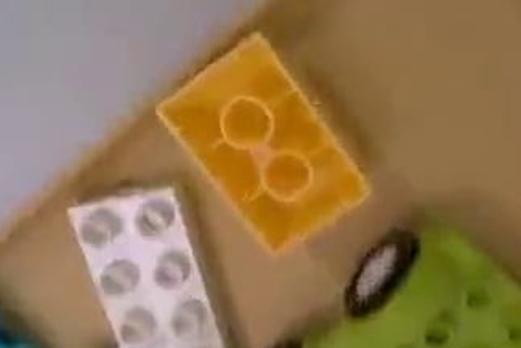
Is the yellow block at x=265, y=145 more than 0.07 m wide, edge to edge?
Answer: No.
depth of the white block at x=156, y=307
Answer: 0.191 m.
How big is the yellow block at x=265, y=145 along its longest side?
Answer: 0.050 m.
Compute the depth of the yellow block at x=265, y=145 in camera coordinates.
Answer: 0.161 m.
